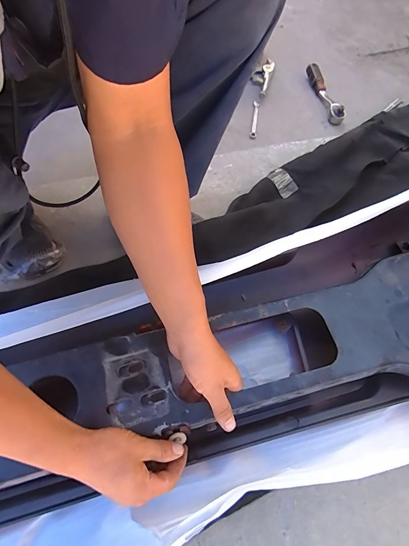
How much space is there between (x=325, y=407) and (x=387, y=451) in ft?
0.31

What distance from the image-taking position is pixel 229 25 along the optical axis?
33.9cm

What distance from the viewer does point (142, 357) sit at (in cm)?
42.7

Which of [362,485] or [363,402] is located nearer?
[362,485]

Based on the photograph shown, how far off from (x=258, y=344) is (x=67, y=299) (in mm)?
313

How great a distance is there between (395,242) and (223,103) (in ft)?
1.36

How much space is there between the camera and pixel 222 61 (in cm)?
37.1

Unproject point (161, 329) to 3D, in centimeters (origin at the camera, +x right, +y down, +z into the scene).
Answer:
(-6.3, 8.4, 44.9)

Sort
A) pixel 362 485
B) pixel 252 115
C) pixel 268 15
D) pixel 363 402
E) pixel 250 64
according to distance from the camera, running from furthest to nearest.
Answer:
pixel 252 115, pixel 363 402, pixel 362 485, pixel 250 64, pixel 268 15

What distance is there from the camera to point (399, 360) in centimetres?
43.3

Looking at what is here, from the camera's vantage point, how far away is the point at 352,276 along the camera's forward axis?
57.3cm

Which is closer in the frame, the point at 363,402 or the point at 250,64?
the point at 250,64

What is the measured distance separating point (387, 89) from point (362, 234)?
2.056 ft

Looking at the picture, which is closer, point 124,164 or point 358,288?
point 124,164

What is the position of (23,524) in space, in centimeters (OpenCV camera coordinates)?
(-22.5, 31.3, 37.3)

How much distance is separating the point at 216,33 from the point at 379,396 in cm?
52.7

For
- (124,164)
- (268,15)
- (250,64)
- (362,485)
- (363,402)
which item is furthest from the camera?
(363,402)

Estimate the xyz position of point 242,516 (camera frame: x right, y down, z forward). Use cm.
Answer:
(5.1, 32.3, 40.0)

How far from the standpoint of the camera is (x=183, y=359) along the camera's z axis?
0.35 meters

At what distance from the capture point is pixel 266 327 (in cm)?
50.9

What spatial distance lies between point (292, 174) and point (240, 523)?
639mm

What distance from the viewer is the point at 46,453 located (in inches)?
10.99

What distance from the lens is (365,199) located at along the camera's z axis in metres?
0.65
